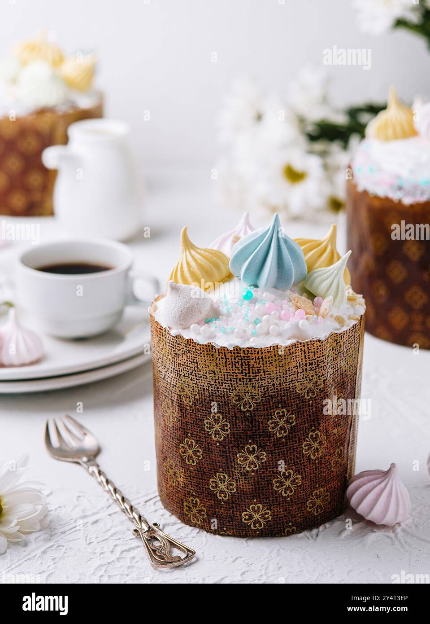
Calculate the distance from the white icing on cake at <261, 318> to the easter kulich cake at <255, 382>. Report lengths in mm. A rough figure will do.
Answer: 27 millimeters
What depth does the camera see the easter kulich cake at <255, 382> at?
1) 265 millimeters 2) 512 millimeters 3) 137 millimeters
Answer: 2
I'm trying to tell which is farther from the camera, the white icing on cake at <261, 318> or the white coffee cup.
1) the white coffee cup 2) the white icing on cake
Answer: 1
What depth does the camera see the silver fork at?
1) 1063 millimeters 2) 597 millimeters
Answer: 2
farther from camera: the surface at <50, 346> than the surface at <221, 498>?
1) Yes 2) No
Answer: 1
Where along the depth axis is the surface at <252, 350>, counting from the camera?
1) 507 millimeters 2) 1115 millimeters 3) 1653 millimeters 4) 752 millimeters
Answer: 1
